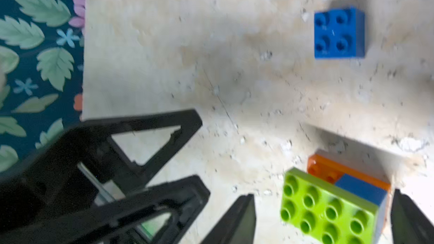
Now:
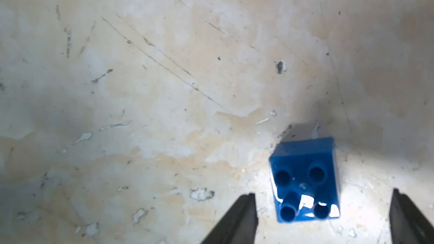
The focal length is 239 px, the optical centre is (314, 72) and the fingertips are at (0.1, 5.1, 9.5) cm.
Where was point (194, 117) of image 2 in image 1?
[258, 6]
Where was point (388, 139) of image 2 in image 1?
out of view
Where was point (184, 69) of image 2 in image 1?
out of view
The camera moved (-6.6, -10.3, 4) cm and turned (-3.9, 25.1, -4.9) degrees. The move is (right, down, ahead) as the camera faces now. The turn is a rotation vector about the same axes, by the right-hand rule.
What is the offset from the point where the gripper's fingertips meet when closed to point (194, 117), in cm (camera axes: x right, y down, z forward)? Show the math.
In image 1: (258, 6)
Lens distortion: small
Corrected for the turn = (258, 6) rotated by (3.9, -25.1, 4.9) degrees = (131, -41)
Shift in y = -41 - 117 = -158 px
Pixels from centre = -41 - 72 = -113 px
Depth = (focal length · move down - pixels from centre · move ahead) / shift = (239 · (-10.3) - (-113) · 4) / (-158) = (-2461.7 - (-452)) / (-158) = -2009.7 / (-158) = 12.7 cm
Right of the camera ≈ -6.4 cm
Down from the camera ≈ 2.2 cm
Offset = (right, down, depth) - fingertips = (-6.4, 2.2, 12.7) - (0.1, 5.1, 9.5) = (-6.5, -2.9, 3.2) cm
Between the fingers? no
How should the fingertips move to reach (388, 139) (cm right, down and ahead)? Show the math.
In image 1: out of view, so can't triangulate
Depth ≈ 12.7 cm
Right of the camera ≈ 3.9 cm
Down from the camera ≈ 3.3 cm
Offset = (right, down, depth) - fingertips = (3.9, 3.3, 12.7) - (0.1, 5.1, 9.5) = (3.8, -1.8, 3.2) cm
Between the fingers? no
